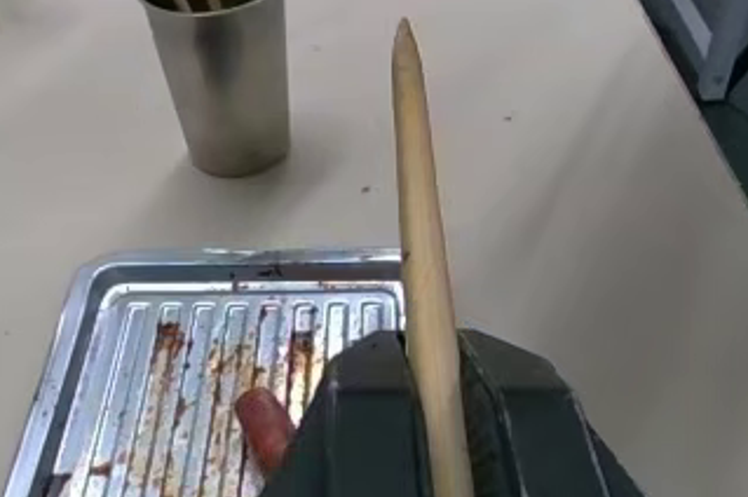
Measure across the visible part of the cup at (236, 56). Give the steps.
Actual span ≈ 5.1 cm
Edges: (167, 79), (285, 40)
Apparent span = √((285 - 167)² + (79 - 40)²) = 124 px
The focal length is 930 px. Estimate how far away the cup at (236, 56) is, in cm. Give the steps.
Depth = focal length · actual span / apparent span = 930 · 5.1 / 124 = 38.2 cm
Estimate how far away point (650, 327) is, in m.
0.33
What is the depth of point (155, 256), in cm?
35.3
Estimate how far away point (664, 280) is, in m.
0.35
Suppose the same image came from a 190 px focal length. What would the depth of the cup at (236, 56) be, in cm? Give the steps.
Depth = focal length · actual span / apparent span = 190 · 5.1 / 124 = 7.8 cm
